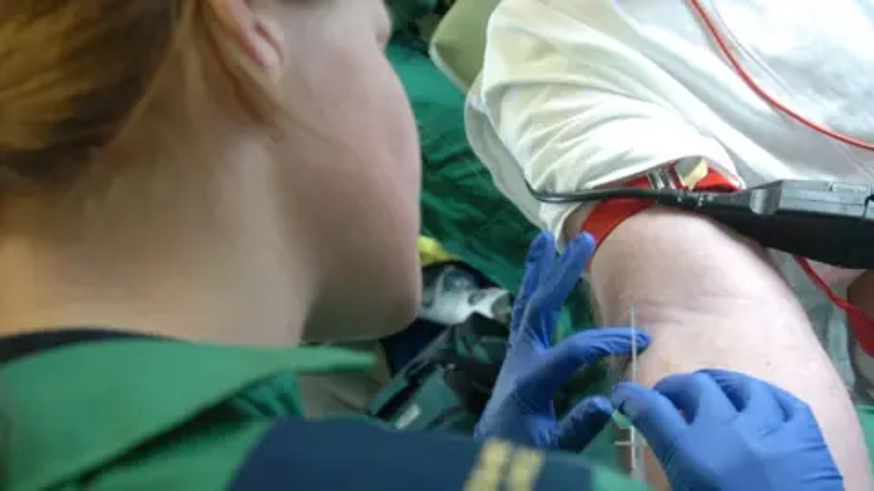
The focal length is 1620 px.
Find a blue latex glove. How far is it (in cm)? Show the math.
Pixel: (548, 362)
Edge pixels: (538, 448), (574, 239)
Apparent span = √((574 − 538)² + (448 − 239)²) = 212 px
Physical span ≈ 15.1 cm
Depth = focal length × physical span / apparent span = 1620 × 15.1 / 212 = 115.4 cm
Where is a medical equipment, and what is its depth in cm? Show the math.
Pixel: (623, 424)
Edge pixels: (630, 308), (634, 479)
Apparent span = √((634 − 630)² + (479 − 308)²) = 171 px
Physical span ≈ 11.4 cm
Depth = focal length × physical span / apparent span = 1620 × 11.4 / 171 = 108.0 cm
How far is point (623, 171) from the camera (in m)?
1.125
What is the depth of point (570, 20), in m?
1.198
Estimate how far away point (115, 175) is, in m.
0.847
